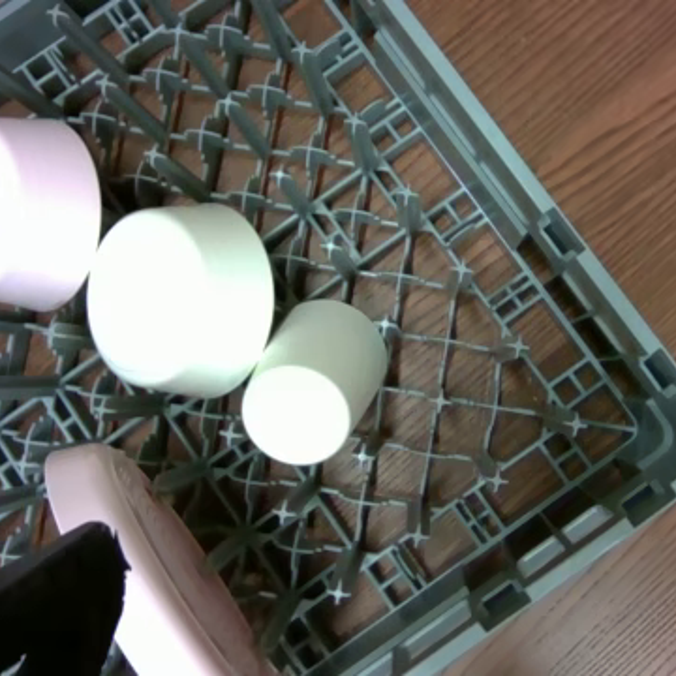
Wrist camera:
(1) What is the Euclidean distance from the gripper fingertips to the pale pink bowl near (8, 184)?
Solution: About 33 centimetres.
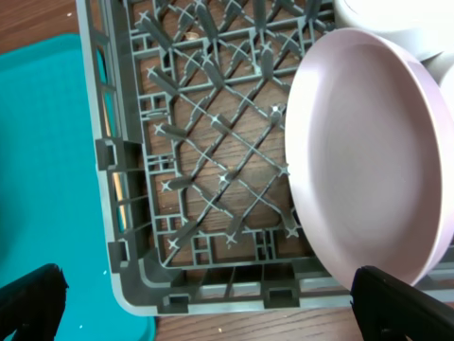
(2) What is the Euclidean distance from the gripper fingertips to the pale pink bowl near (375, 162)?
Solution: About 17 centimetres.
